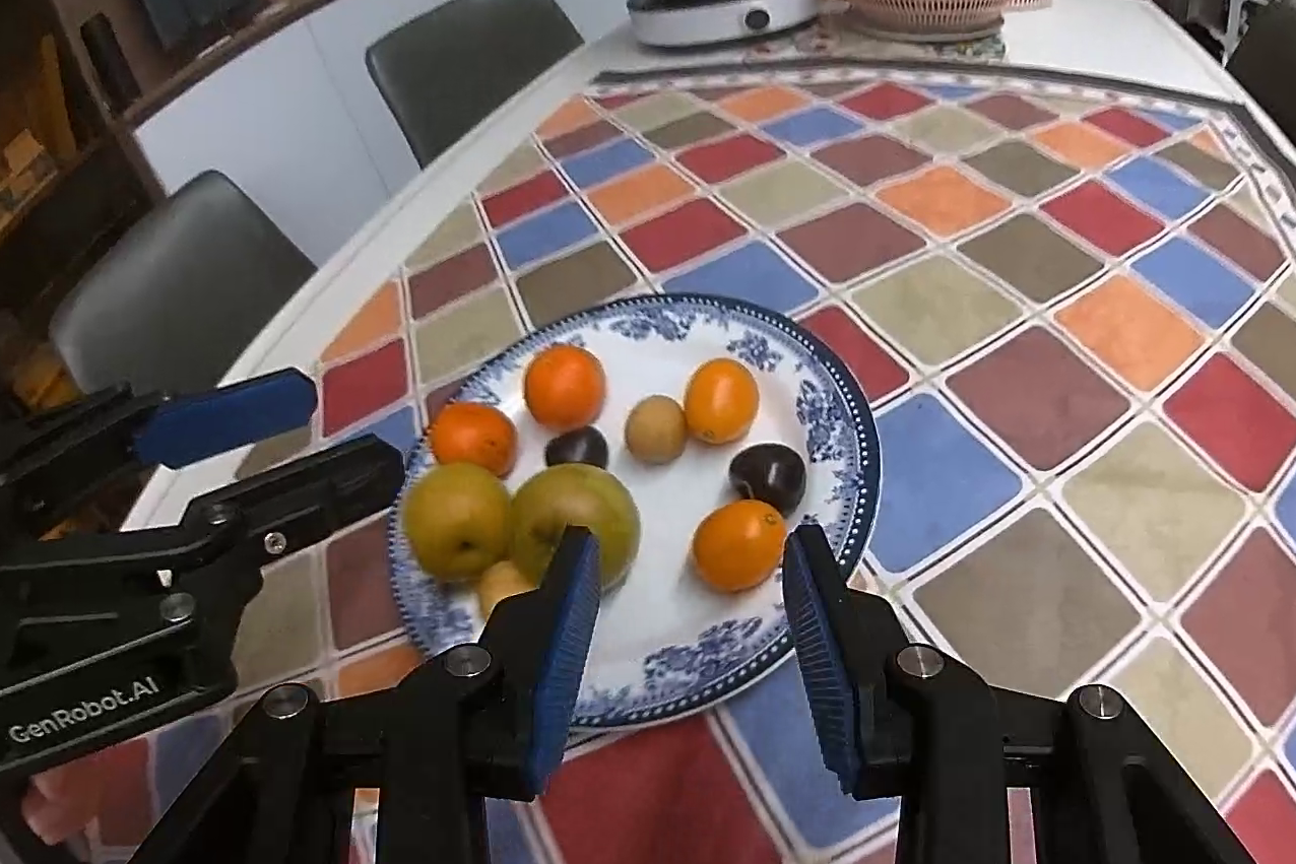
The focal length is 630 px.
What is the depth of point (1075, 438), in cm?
23.2
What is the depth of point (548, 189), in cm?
49.1
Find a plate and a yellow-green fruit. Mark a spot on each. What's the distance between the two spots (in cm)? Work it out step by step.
Plate: at (672, 645), depth ≈ 20.7 cm
Yellow-green fruit: at (566, 493), depth ≈ 21.2 cm
Offset across the image ≈ 6.5 cm
Depth offset = 21.2 - 20.7 = 0.5 cm
Total distance = √(offset across the image² + depth offset²) = √(6.5² + 0.5²) = 6.5 cm
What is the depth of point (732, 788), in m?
0.172
